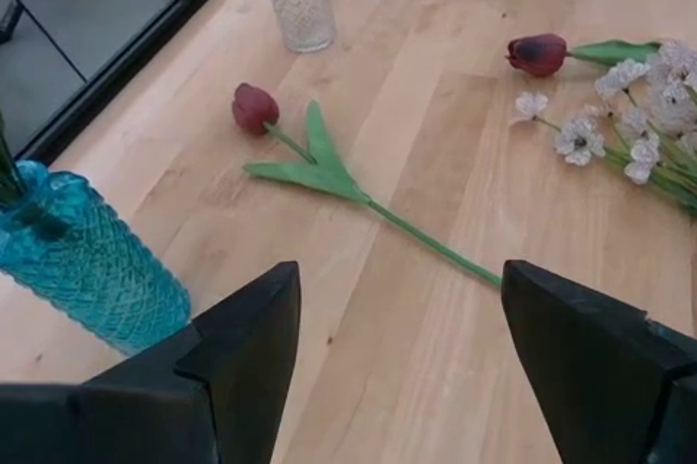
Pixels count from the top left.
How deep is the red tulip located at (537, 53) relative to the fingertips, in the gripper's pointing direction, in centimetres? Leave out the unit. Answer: 29.4
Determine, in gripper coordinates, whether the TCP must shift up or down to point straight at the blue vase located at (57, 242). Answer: down
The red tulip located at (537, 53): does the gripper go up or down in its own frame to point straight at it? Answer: up
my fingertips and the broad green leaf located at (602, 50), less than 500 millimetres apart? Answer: Yes.
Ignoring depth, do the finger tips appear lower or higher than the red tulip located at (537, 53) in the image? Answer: Lower.
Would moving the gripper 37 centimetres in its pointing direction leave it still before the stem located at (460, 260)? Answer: No.
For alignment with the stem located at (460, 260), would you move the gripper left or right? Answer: right
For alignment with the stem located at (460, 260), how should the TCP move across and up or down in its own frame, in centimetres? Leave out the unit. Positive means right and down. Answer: [5.5, 7.8]
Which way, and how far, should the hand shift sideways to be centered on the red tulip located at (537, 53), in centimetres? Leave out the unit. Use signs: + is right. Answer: 13.2
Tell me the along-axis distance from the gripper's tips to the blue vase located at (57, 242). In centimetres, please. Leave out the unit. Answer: 9.0
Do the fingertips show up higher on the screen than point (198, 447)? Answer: Yes.
